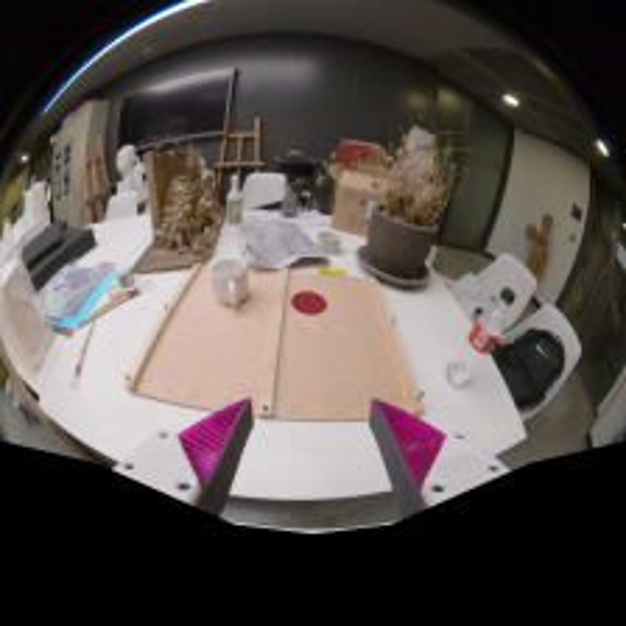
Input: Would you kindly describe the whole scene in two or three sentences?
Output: A white table in a room with a dark wall holds a wooden board, a mug, a potted dried plant and various other items. White chairs stand around the table, and easels and a large screen can be seen in the background. Two gripper fingers with magenta pads reach in from the bottom of the view.
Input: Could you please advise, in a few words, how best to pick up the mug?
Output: Grip it gently, keeping it upright.
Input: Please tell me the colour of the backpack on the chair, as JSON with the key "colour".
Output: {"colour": "black"}
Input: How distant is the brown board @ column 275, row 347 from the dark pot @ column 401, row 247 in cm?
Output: 45.9
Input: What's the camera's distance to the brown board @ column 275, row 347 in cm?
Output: 46.4
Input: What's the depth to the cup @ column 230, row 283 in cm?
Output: 50.6
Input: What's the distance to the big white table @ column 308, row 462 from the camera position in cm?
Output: 31.7
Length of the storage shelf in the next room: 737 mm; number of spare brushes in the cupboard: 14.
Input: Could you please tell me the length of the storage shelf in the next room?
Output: The storage shelf in the next room is 737 mm long.
